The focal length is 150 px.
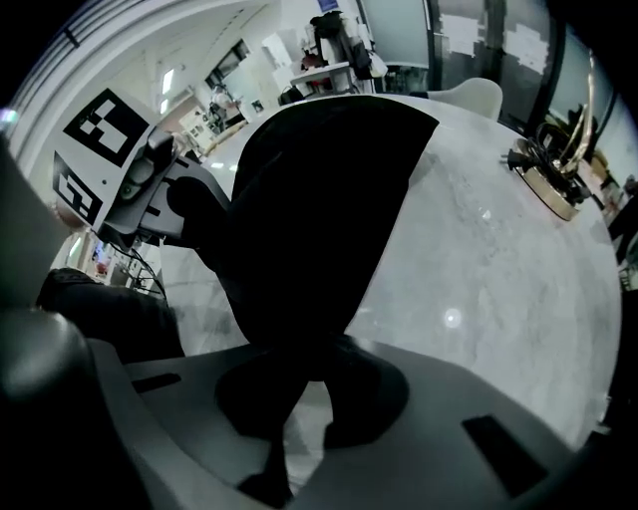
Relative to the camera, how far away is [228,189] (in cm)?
24.7

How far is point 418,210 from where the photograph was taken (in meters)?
0.129

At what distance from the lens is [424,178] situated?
0.139m

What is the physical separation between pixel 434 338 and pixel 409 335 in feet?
0.065

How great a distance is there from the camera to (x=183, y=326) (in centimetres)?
16.7

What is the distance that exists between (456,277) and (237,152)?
496 millimetres

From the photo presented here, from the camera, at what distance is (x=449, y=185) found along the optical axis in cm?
12.4

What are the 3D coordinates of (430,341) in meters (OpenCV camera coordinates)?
(0.085, 0.062, 0.090)

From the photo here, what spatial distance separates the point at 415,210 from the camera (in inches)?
5.11

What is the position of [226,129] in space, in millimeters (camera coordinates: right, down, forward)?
(-671, -951, 802)

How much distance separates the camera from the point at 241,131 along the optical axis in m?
0.428

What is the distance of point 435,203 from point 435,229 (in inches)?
1.24

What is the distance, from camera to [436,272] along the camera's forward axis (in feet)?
0.350

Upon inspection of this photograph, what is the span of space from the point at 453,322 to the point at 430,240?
0.235 feet

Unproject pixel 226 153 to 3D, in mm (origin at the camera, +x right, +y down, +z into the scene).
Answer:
(-276, -319, 360)

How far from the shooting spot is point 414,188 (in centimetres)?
13.9
